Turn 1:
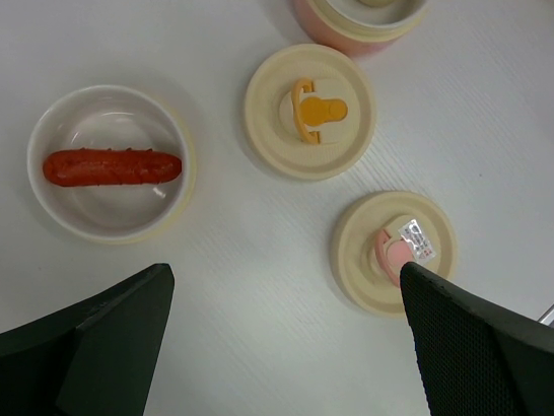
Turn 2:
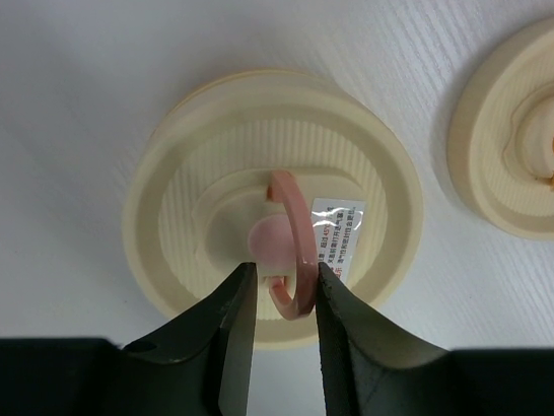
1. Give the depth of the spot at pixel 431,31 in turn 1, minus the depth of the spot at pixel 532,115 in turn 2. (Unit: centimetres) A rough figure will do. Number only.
18
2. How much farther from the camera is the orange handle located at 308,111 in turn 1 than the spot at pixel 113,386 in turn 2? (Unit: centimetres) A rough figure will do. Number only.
30
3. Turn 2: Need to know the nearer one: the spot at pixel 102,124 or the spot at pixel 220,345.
spot at pixel 220,345
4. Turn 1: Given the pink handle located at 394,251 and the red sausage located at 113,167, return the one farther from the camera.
pink handle
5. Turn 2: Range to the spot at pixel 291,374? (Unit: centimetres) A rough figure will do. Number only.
26
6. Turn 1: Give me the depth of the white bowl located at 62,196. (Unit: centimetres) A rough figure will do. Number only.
30
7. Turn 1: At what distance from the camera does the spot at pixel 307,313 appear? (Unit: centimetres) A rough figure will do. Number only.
36
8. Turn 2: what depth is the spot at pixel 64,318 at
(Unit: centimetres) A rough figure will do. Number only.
23
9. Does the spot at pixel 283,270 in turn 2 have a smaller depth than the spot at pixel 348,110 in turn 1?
Yes.
